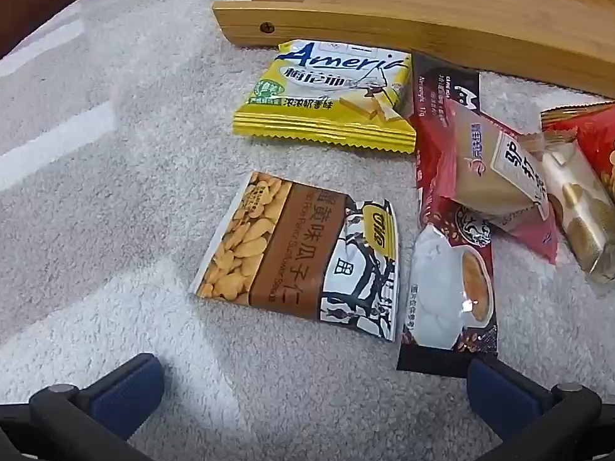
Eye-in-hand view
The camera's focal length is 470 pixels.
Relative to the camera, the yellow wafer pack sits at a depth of 189 millimetres.
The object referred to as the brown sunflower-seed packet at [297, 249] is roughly 68 millimetres long.
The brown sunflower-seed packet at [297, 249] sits 159 millimetres from the camera.
